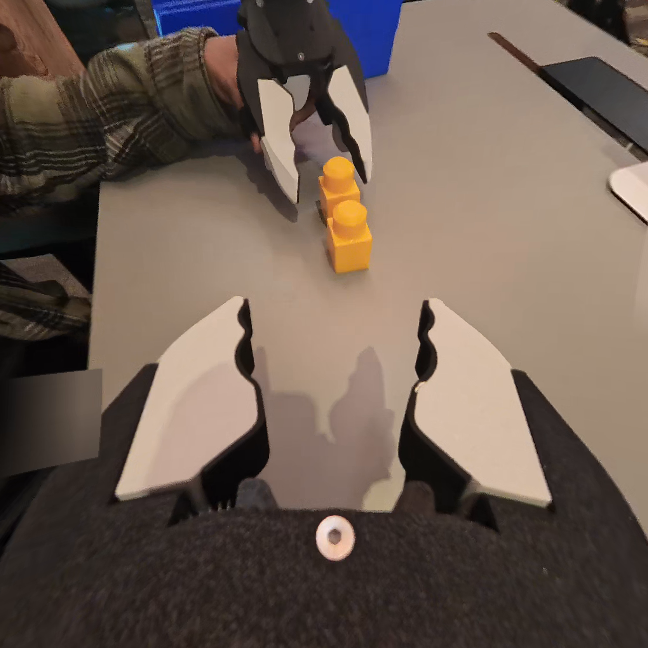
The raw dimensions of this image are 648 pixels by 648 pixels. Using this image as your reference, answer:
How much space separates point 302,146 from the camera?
37.0 cm

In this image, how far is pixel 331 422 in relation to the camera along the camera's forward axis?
22.2cm

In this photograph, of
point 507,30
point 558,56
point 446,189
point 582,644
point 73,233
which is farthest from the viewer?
point 507,30

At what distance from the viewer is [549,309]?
0.254 meters

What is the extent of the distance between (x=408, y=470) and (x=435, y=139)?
40.3cm

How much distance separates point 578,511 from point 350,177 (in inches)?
10.44

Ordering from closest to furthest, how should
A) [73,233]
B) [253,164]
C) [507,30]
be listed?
[253,164] < [73,233] < [507,30]

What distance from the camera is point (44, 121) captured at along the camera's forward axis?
30.3 cm

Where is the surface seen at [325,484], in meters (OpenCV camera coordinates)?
(0.002, 0.104, 0.204)

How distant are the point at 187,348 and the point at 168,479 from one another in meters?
0.042

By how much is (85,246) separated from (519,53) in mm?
663

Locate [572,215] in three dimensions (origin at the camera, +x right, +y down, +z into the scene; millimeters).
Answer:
(249, -108, 300)

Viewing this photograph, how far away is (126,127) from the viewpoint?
318 mm

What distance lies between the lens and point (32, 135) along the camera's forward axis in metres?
0.306

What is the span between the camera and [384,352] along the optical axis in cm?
24.4

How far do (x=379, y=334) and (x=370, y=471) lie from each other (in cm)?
10.1

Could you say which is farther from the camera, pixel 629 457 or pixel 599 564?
pixel 629 457

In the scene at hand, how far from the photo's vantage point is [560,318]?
0.249m

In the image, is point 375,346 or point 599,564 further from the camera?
point 375,346

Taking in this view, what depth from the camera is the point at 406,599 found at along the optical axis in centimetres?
4.3

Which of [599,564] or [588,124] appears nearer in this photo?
[599,564]

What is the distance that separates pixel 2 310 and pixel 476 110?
54.0cm

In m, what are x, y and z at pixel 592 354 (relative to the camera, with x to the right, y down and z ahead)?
(0.209, 0.023, 0.233)
